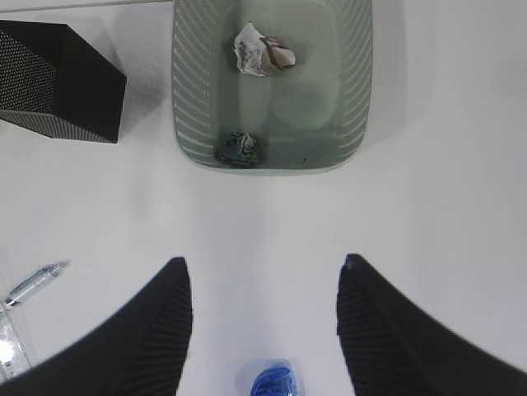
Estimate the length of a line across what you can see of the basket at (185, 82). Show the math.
Actual size ≈ 15.7 cm
Opposite edges: (171, 86), (370, 86)
Size in pixels = 370 − 171 = 199 px
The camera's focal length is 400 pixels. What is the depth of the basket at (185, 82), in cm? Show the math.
Distance = focal length × actual size ÷ size in pixels = 400 × 15.7 ÷ 199 = 31.6 cm
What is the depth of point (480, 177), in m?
0.375
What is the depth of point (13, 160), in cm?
42.0
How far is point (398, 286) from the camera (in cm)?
36.8
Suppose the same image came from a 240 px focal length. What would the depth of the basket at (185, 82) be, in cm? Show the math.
Distance = focal length × actual size ÷ size in pixels = 240 × 15.7 ÷ 199 = 18.9 cm
